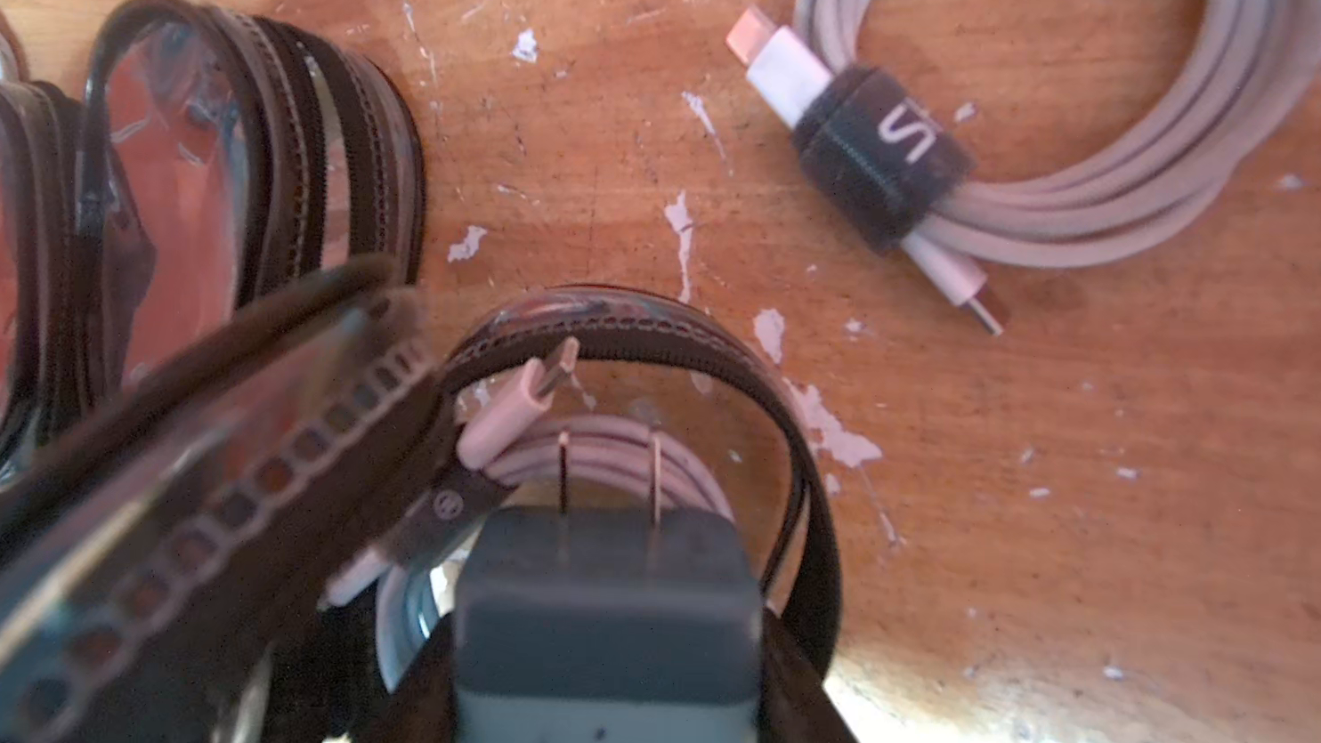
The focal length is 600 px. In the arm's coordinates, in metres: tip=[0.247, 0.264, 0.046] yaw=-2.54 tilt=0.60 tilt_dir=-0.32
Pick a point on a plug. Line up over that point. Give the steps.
Plug: pixel (605, 612)
Going straight down, the gripper lands at: (613, 641)
Error right in the picture ≈ 0.009 m
Error up in the picture ≈ 0.016 m
Picture right, in the arm's axes = (cos(yaw), sin(yaw)) = (cos(-2.54), sin(-2.54)) = (-0.824, -0.566)
Picture up, in the arm's axes = (-sin(yaw), cos(yaw)) = (0.566, -0.824)
Move = error right × picture right + error up × picture up = 0.009 × (-0.824, -0.566) + 0.016 × (0.566, -0.824) = (0.002, -0.018) m
New position = tip + move = (0.247, 0.264) + (0.002, -0.018) = (0.249, 0.246) m
Length of the move = √(0.002² + (-0.018)²) = 0.018 m
Lined up already (within 0.02 m)? 0.018 < 0.02, so yes
